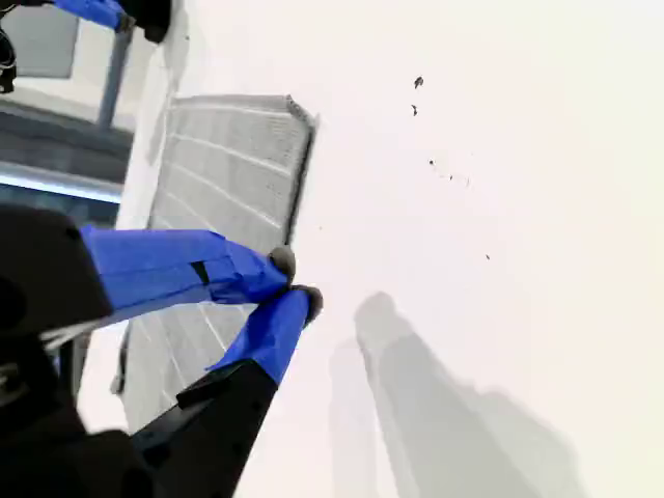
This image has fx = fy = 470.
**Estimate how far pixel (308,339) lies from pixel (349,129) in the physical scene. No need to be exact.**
3 inches

